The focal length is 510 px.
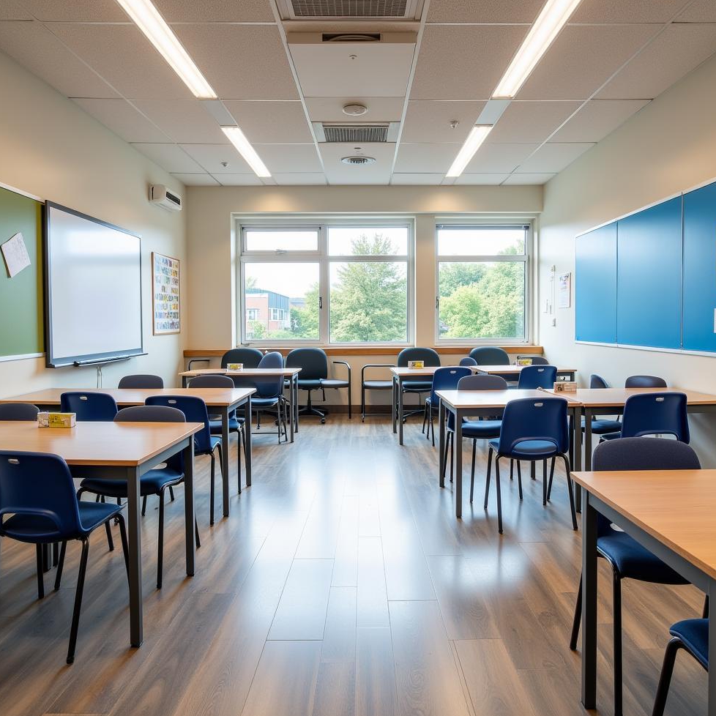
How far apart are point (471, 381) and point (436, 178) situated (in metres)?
3.71

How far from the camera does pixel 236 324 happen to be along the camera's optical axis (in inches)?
299

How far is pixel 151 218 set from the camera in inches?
242

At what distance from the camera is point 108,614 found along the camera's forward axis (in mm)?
2224

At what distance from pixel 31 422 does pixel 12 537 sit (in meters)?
1.19

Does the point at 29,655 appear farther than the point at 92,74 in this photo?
No

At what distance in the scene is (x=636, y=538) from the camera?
55.9 inches

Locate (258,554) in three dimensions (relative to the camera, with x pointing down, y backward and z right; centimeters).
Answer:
(109, -283, -55)

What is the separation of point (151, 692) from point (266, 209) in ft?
21.3

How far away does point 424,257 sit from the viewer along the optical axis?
24.6 feet

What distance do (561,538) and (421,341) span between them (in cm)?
475

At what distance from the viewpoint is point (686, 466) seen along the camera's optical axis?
1939mm

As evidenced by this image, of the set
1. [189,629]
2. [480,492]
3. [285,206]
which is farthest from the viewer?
[285,206]

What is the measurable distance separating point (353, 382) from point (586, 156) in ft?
13.6

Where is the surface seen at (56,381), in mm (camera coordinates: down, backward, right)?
(192, -4266, -2518)

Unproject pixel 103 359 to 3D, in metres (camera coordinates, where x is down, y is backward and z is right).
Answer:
(0.02, -4.89, -2.43)

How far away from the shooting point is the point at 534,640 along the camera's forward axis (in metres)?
2.02

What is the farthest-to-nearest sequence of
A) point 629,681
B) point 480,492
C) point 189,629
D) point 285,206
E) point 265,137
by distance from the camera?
1. point 285,206
2. point 265,137
3. point 480,492
4. point 189,629
5. point 629,681

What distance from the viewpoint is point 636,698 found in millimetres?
1697

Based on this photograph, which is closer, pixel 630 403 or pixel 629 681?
pixel 629 681

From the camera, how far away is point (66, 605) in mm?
2311

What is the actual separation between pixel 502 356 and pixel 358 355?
6.74 ft

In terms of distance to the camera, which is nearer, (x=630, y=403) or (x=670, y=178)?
(x=630, y=403)
